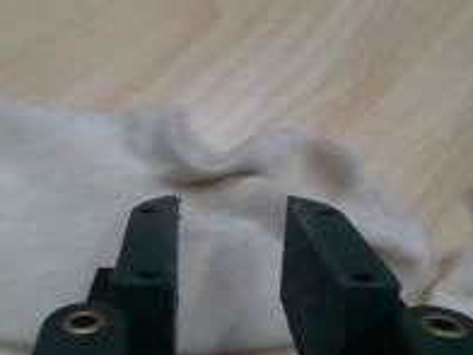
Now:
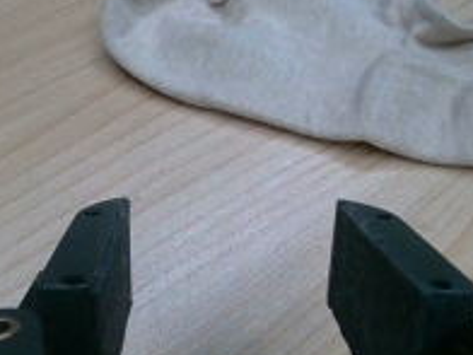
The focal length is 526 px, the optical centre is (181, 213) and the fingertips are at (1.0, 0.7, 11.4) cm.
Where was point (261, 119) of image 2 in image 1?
out of view
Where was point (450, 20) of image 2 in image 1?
[205, 146]
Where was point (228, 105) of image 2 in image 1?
out of view
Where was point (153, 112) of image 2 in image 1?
out of view
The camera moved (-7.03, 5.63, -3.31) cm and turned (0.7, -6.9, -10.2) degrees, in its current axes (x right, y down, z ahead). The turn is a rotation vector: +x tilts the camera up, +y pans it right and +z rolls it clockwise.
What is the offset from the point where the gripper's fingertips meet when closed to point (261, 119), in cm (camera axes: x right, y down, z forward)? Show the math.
In image 1: out of view, so can't triangulate
Estimated depth: about 17.4 cm
Right of the camera = (x - centre x) * depth / focal length = (261 - 181) * 17.4 / 526 = 2.6 cm
Down from the camera = (y - centre y) * depth / focal length = (119 - 213) * 17.4 / 526 = -3.1 cm
From the fingertips = (right, down, depth) - fingertips = (2.6, -3.1, 17.4) - (1.0, 0.7, 11.4) = (1.6, -3.8, 6.0) cm
Between the fingers? no
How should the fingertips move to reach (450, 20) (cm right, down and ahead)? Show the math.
In image 1: (205, 146)
Lens distortion: small
Without the rotation = (205, 146) rotated by (-0.7, 6.9, 10.2) degrees = (280, 163)
Parallax in x = 280 - 450 = -170 px
Pixels from centre = 280 - 181 = 99 px
Depth = (focal length * move right - pixels from centre * move ahead) / parallax = (526 * (-7.03) - 99 * (-3.31)) / (-170) = (-3697.78 - (-327.69)) / (-170) = -3370.09 / (-170) = 19.8 cm
Right of the camera = (x - centre x) * depth / focal length = (450 - 181) * 19.8 / 526 = 10.1 cm
Down from the camera = (y - centre y) * depth / focal length = (20 - 213) * 19.8 / 526 = -7.3 cm
From the fingertips = (right, down, depth) - fingertips = (10.1, -7.3, 19.8) - (1.0, 0.7, 11.4) = (9.1, -8.0, 8.4) cm
Between the fingers? no
